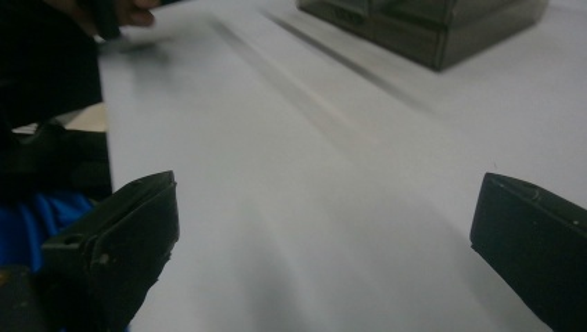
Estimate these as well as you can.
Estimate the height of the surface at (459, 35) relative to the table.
1.1 inches.
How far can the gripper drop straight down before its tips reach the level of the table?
2.3 inches.
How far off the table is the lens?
5.7 inches.
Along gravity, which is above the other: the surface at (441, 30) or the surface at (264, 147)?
The surface at (441, 30).
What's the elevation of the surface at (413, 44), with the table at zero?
0.6 inches.
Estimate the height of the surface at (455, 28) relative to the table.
1.4 inches.
